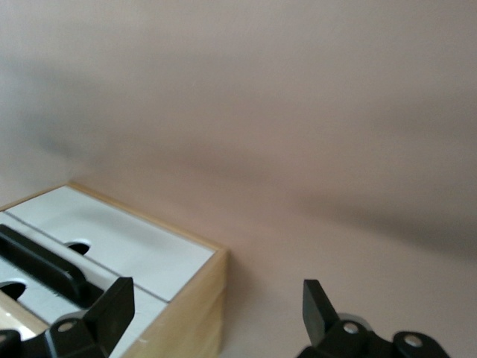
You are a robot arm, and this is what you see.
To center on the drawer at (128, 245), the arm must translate left.
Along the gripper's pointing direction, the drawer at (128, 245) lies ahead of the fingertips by 222 mm.
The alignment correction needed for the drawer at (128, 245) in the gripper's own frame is 139 mm to the left and 55 mm down.
